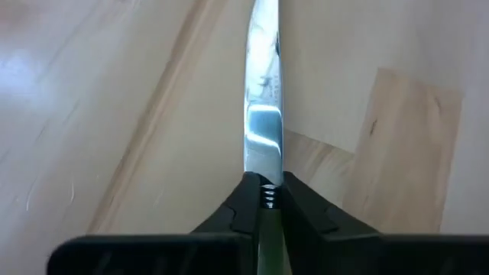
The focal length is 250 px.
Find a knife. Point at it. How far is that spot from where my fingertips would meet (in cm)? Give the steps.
Where the fingertips would meet: at (269, 183), depth ≈ 11.0 cm
Knife: at (263, 119), depth ≈ 9.2 cm
Forward = object depth − fingertip depth = 9.2 − 11.0 = -1.8 cm
Right of the fingertips ≈ -0.4 cm
Down from the fingertips ≈ -2.7 cm
Distance = √(forward² + right² + down²) = √((-1.8)² + (-0.4)² + (-2.7)²) = 3.3 cm
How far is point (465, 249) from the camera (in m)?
0.035
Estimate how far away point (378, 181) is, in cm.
9.1
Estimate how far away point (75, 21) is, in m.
0.108
